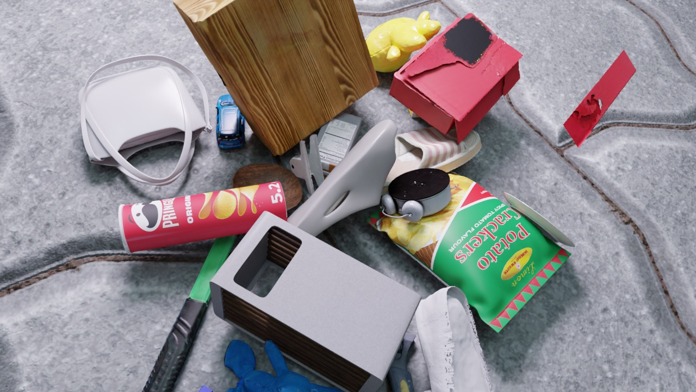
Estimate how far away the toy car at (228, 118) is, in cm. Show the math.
Opposite edges: (229, 94), (228, 149)
True size ≈ 9.7 cm
Apparent size = √((229 − 228)² + (149 − 94)²) = 55 px
Focal length ≈ 500 px
Distance = focal length × true size / apparent size = 500 × 9.7 / 55 = 88.2 cm
